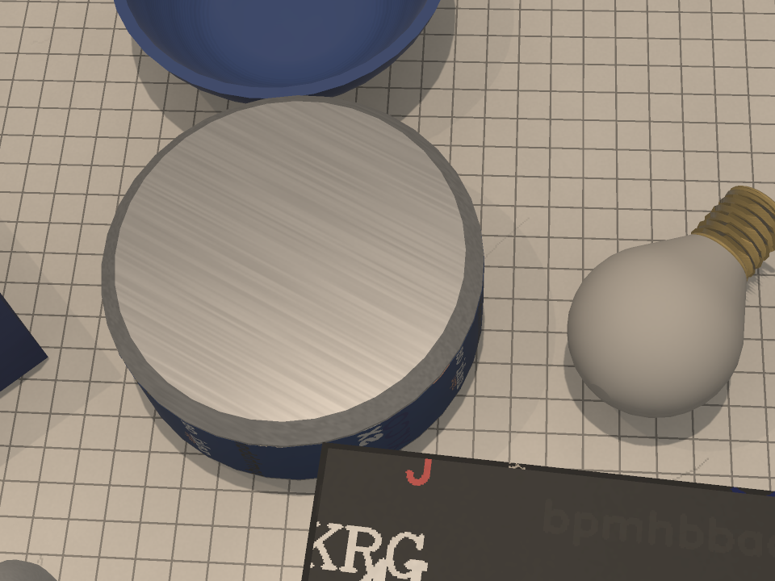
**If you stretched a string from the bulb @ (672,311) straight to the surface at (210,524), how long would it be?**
about 114 mm

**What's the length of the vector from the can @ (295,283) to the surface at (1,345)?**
about 71 mm

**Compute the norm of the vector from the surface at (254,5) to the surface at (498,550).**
about 250 mm

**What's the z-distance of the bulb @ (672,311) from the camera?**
about 277 mm

